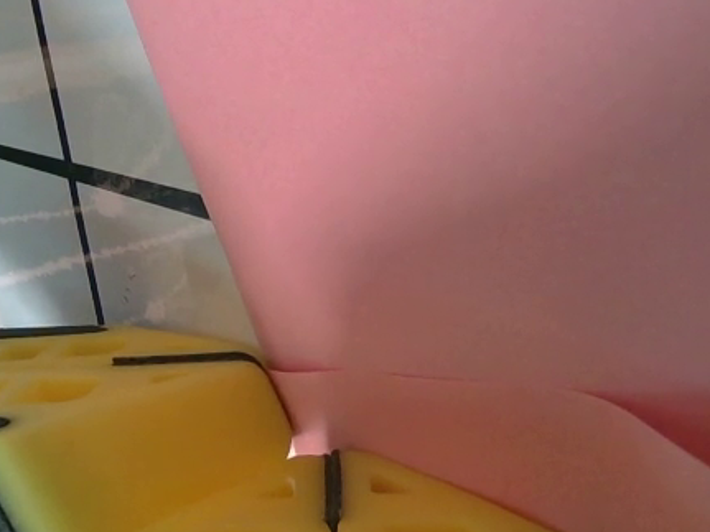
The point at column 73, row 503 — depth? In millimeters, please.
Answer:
It's 72 mm away.
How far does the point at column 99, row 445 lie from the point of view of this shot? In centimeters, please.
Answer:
Maybe 7.5 cm.
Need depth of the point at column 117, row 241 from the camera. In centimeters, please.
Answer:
Close to 12.6 cm.
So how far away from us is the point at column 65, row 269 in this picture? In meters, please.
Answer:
I'd estimate 0.151 m.
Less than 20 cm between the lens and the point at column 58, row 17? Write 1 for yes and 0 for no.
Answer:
1
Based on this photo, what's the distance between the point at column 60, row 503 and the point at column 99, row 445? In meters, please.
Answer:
0.007 m or so.
